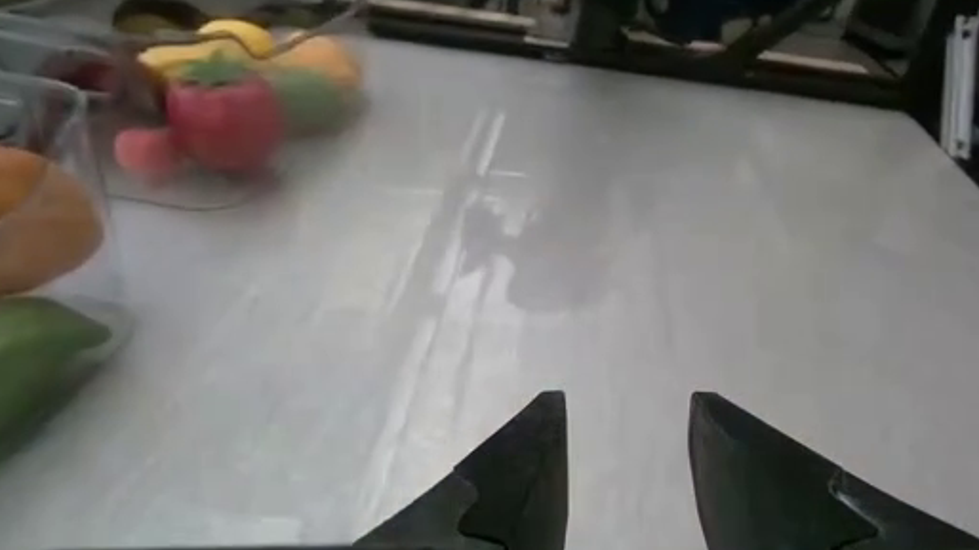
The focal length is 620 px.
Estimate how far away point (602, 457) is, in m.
0.279
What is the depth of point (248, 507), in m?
0.240
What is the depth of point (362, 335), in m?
0.320
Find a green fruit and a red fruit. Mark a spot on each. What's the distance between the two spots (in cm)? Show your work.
Green fruit: at (313, 101), depth: about 48.2 cm
Red fruit: at (225, 111), depth: about 38.0 cm
Offset in the image plane: about 4.3 cm
Depth offset = 48.2 - 38.0 = 10.2 cm
Straight-line distance = sqrt(offset in the image plane^2 + depth offset^2) = sqrt(4.3^2 + 10.2^2) = 11.1 cm
